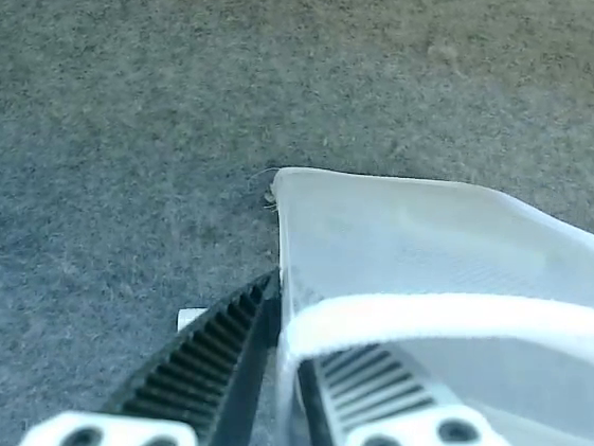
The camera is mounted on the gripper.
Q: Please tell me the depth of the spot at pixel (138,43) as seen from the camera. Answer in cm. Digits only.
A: 28.3
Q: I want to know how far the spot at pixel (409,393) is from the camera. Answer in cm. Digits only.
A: 8.8
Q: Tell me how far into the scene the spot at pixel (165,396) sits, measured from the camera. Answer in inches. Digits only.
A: 3.4
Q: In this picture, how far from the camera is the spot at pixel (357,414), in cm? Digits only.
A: 8.4
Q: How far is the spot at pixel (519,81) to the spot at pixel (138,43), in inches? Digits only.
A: 10.0
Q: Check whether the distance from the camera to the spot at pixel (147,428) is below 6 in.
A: yes
